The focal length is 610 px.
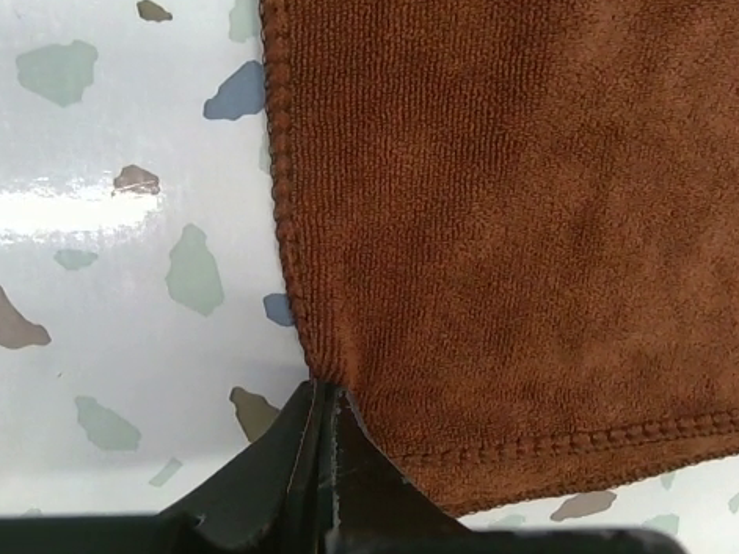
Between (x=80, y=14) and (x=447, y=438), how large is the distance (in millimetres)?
125

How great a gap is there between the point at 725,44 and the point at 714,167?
27 millimetres

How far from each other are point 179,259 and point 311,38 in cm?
5.5

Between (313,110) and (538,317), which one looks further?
(538,317)

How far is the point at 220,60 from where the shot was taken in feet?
0.40

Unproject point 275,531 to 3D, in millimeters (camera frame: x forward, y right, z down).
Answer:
(66, -10, 28)

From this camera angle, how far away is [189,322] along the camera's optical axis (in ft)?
0.46

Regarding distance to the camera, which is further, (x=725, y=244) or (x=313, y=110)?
(x=725, y=244)

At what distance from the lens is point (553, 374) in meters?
0.16

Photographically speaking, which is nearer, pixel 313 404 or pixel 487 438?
pixel 313 404

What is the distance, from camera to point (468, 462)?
159 millimetres

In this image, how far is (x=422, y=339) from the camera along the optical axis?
146 millimetres

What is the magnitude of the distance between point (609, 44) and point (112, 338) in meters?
0.13

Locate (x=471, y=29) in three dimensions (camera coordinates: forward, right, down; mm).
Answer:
(123, 20, -49)

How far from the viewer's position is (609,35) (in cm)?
12.8

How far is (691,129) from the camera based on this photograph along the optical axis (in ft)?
0.46

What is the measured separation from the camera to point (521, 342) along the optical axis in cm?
15.1

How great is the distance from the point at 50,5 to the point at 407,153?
0.07m

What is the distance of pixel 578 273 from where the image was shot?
148 millimetres

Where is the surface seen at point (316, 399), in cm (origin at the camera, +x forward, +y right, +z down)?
(12.8, -1.1, 2.6)

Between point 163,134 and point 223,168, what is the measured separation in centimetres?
1.4
